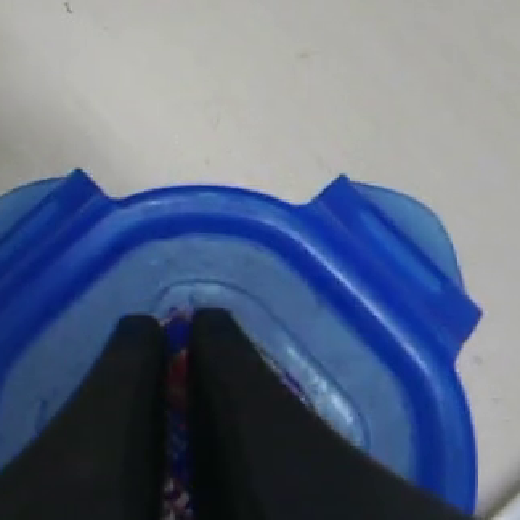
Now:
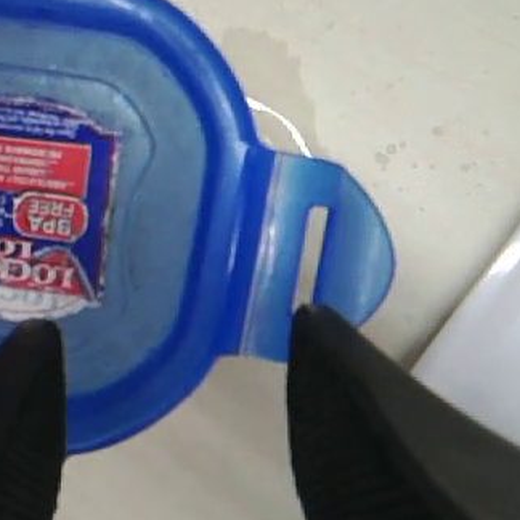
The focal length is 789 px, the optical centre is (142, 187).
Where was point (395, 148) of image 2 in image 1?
hidden
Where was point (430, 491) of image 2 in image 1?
on the gripper
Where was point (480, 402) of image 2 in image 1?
out of view
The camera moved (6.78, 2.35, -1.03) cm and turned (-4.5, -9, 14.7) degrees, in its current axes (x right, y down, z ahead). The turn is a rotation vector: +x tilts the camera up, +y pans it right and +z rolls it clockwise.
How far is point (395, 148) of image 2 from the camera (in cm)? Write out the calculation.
In image 1: hidden, so can't triangulate
Estimated depth ≈ 30.4 cm
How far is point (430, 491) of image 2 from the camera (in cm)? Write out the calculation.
In image 1: it moves with the camera, so can't triangulate
Estimated depth ≈ 6.7 cm
